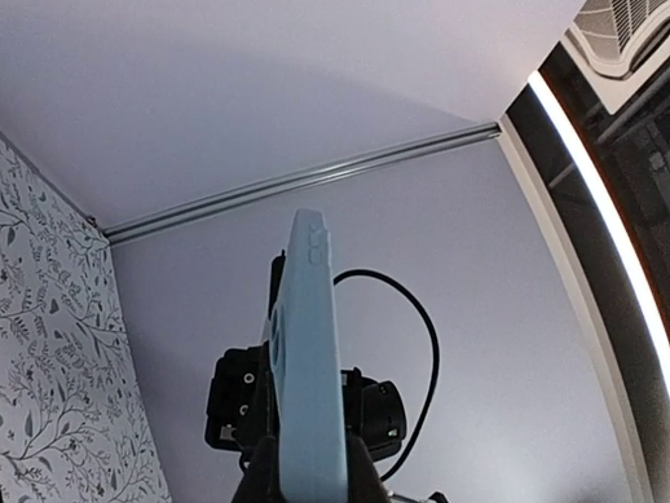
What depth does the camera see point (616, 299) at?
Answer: 240.1 cm
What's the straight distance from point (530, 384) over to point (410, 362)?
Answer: 27.7 cm
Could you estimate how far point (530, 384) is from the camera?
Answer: 85.5 cm
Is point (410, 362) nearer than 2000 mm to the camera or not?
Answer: yes
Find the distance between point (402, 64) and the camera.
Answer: 67.3 cm
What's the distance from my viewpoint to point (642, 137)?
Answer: 203.0 cm
